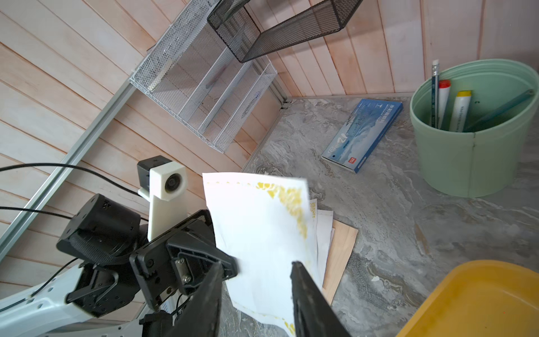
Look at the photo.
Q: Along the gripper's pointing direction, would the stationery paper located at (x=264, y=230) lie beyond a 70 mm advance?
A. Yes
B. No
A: B
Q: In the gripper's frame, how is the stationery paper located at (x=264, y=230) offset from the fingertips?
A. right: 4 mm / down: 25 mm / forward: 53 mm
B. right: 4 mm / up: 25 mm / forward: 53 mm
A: A
